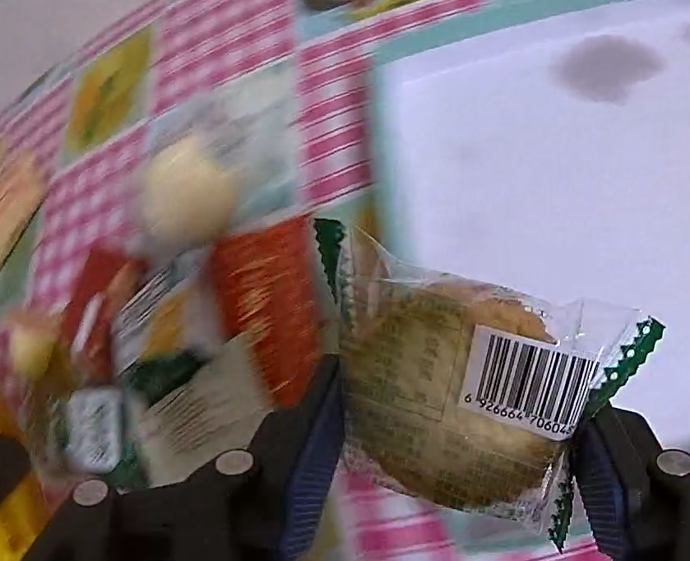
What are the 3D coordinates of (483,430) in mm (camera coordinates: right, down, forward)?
(26, 30, 94)

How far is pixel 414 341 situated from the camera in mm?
101

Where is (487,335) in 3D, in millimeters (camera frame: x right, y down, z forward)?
(27, 11, 93)

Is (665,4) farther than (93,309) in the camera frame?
No

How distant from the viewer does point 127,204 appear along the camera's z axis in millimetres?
322

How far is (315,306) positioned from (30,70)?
0.498 metres

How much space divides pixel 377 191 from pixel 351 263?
13.3cm

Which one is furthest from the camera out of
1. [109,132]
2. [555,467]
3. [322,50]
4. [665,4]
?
[109,132]

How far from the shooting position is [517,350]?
0.298ft

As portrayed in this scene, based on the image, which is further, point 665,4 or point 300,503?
point 665,4

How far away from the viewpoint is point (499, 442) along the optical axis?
0.305 ft

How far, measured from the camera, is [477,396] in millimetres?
95

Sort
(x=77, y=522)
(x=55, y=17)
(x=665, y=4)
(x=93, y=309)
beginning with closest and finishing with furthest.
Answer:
(x=77, y=522)
(x=665, y=4)
(x=93, y=309)
(x=55, y=17)

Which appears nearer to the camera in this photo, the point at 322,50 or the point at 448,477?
the point at 448,477

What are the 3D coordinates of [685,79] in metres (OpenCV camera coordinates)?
(0.164, -0.098, 0.192)

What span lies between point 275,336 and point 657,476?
0.581ft

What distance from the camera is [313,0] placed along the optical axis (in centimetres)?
31.8

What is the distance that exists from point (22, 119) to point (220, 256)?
0.393 metres

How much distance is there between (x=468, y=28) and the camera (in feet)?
0.744

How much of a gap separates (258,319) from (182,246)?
0.067 m

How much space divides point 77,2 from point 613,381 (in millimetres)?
546

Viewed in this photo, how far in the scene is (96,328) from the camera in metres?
0.259

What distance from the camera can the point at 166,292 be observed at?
0.232 metres
